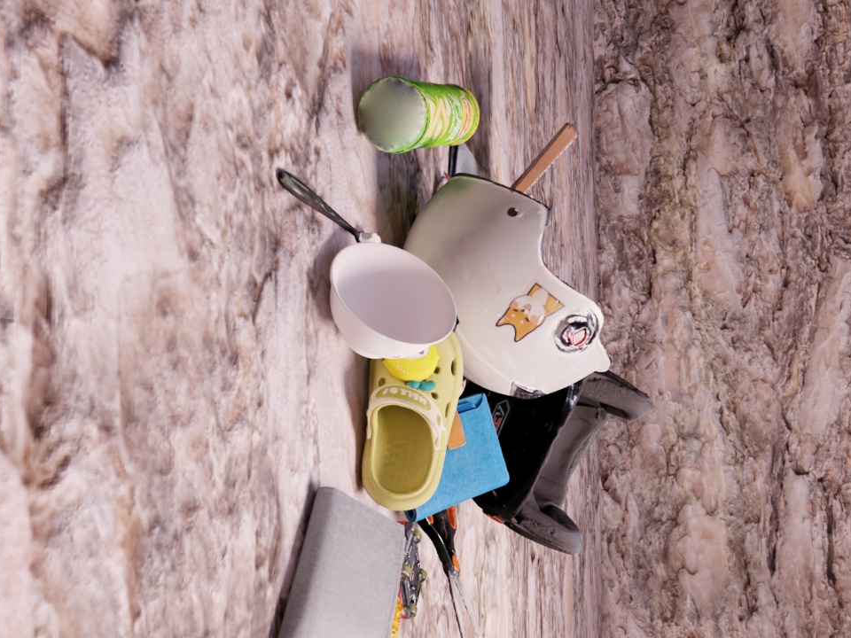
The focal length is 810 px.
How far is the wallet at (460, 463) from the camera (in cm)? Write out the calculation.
Opposite edges: (477, 394), (418, 521)
Physical size ≈ 14.6 cm
Apparent size = √((477 - 418)² + (521 - 394)²) = 140 px
Depth = focal length × physical size / apparent size = 810 × 14.6 / 140 = 84.5 cm
